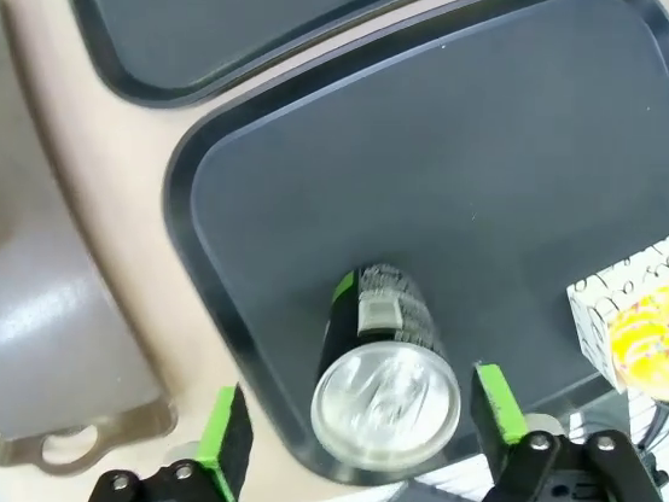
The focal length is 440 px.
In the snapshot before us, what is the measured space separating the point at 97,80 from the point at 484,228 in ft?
0.83

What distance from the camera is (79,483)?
323mm

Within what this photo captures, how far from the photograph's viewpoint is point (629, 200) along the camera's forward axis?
8.94 inches

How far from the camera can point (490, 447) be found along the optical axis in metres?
0.11

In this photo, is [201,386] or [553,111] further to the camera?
[201,386]

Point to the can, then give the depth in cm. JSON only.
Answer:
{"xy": [385, 378], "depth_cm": 14.2}

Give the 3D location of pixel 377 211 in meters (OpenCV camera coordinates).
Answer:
(0.024, -0.022, 0.241)

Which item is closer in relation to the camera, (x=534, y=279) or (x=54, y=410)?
(x=534, y=279)

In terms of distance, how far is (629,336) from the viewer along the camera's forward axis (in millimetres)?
194

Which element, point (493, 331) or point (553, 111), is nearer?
point (553, 111)

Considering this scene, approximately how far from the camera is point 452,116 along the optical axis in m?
0.23

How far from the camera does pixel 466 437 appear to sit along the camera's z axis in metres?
0.27

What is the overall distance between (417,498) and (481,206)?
392mm

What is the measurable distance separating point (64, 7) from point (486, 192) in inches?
11.70

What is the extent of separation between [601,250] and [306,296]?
7.29 inches

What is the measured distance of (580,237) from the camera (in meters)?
0.23

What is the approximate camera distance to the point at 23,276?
0.885 feet

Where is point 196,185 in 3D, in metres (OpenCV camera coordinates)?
(-0.080, -0.039, 0.245)
